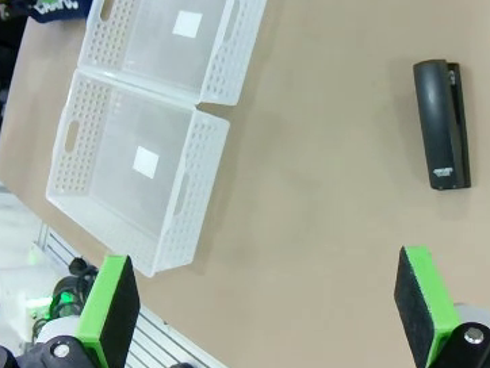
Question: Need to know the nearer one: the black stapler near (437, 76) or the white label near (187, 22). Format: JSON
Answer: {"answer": "black stapler"}

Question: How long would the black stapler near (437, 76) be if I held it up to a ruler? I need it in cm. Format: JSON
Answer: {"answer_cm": 11.4}

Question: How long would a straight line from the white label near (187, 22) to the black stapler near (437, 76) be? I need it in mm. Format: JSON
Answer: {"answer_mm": 397}

